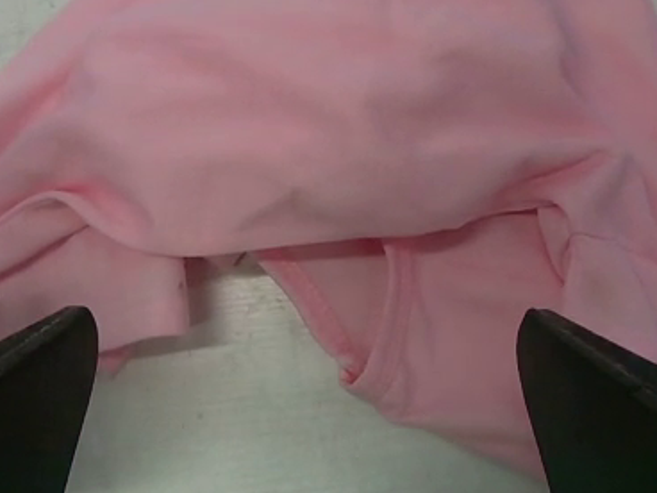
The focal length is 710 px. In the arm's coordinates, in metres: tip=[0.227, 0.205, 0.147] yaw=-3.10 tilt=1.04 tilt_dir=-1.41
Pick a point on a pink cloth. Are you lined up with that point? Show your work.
Pink cloth: pixel (388, 75)
Spot straight below the gripper: (368, 327)
Error right in the image ≈ 0.014 m
Error up in the image ≈ 0.089 m
Image right, in the arm's axes = (cos(yaw), sin(yaw)) = (cos(-3.10), sin(-3.10)) = (-0.999, -0.042)
Image up, in the arm's axes = (-sin(yaw), cos(yaw)) = (0.042, -0.999)
Move = error right × image right + error up × image up = 0.014 × (-0.999, -0.042) + 0.089 × (0.042, -0.999) = (-0.010, -0.089) m
Goal = tip + move = (0.227, 0.205) + (-0.010, -0.089) = (0.217, 0.116) m
Distance to move = √((-0.010)² + (-0.089)²) = 0.090 m
Lined up (within 0.02 m)? 0.090 ≥ 0.02, so no
